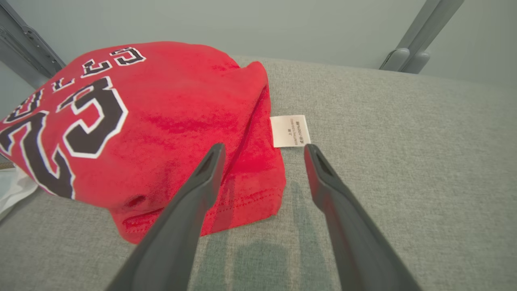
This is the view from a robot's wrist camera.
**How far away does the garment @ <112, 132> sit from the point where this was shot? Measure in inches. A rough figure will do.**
5 inches

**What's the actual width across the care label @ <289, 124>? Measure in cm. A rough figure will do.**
3 centimetres

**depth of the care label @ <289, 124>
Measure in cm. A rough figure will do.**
16 centimetres

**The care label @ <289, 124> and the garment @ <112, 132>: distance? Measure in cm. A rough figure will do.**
12 centimetres

